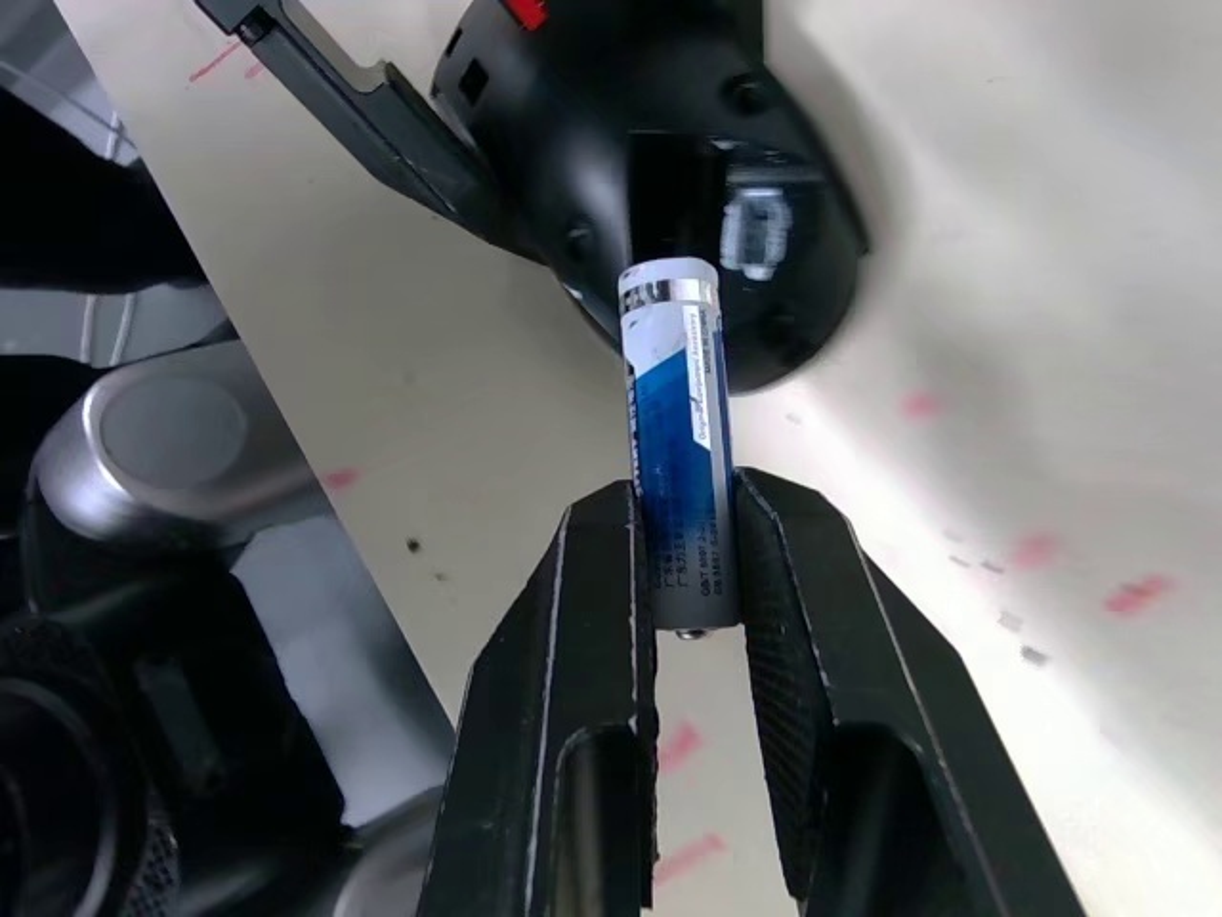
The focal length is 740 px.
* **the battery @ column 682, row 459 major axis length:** 1.9 inches
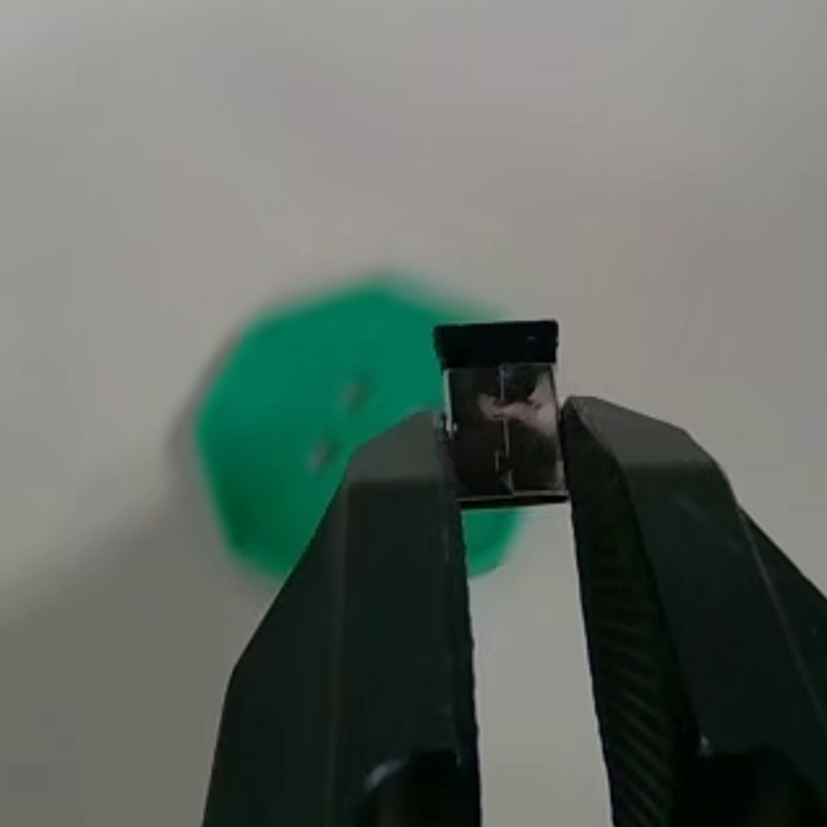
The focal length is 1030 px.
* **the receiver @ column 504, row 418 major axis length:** 0.7 inches
